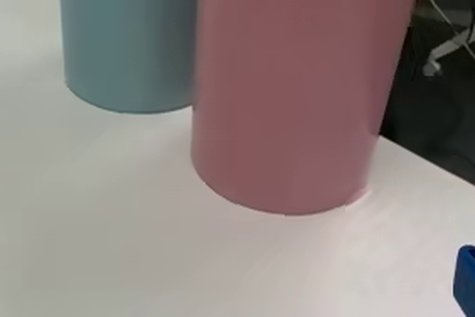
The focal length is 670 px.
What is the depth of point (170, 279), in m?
0.436
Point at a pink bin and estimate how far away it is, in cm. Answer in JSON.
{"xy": [304, 7], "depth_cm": 40.8}
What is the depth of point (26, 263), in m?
0.439
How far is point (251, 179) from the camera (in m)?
0.489
